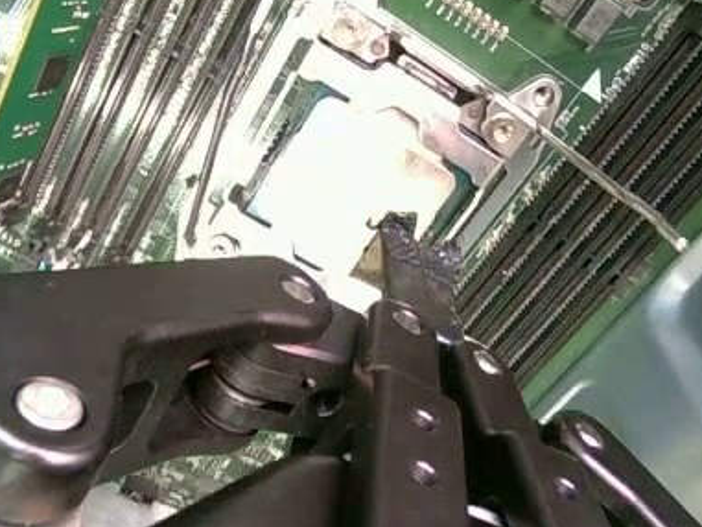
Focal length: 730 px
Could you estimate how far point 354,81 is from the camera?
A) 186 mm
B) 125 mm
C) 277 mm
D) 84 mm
A
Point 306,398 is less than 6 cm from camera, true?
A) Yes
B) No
B
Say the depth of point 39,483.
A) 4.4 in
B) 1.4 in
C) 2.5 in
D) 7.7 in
C
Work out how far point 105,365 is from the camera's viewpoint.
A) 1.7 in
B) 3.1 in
B
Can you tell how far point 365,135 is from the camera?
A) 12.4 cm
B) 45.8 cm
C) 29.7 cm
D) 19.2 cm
D
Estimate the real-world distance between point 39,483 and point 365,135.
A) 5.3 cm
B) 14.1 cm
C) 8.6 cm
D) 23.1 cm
B
